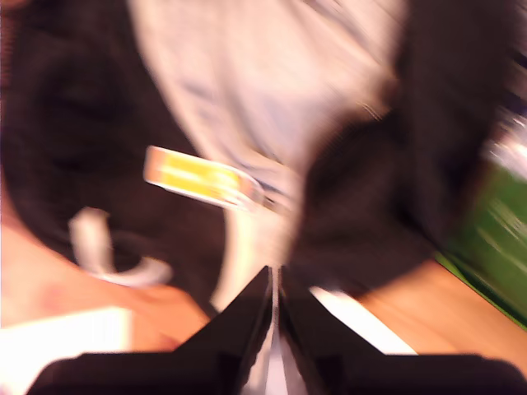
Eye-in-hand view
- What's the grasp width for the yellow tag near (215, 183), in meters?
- 0.04 meters
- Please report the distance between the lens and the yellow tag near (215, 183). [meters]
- 0.33 meters
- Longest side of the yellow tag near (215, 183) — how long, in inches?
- 5 inches
